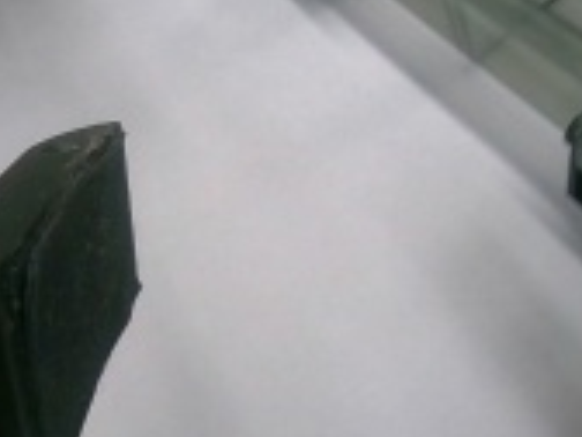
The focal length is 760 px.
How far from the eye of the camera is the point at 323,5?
21.0cm

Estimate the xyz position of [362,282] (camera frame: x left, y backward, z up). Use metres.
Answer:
(-0.016, -0.165, -0.014)

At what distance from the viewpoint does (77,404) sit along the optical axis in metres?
0.08

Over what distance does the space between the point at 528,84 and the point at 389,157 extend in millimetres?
37

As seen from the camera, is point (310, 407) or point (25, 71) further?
point (25, 71)

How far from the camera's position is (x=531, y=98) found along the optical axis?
0.16 m

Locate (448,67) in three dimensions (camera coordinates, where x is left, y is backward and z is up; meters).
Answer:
(-0.039, -0.183, 0.037)

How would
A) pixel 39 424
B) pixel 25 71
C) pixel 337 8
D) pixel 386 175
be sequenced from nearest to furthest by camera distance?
pixel 39 424 → pixel 386 175 → pixel 337 8 → pixel 25 71

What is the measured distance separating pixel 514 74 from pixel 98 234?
10.3 cm

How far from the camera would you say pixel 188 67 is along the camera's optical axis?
0.22 m

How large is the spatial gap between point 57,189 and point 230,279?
97 millimetres

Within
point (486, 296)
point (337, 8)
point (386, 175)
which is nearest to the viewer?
point (486, 296)

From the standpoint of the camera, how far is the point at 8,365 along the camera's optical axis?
70 millimetres

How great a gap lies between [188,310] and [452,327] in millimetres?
62

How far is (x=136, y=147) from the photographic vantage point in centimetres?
21.1

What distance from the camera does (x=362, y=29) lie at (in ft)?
0.66

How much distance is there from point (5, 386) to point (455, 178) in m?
0.12

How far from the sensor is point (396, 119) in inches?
7.16

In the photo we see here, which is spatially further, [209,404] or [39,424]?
[209,404]

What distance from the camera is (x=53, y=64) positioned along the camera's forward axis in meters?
0.24

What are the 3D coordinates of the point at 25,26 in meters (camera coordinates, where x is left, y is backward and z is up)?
(0.091, -0.260, 0.066)

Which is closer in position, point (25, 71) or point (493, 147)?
point (493, 147)
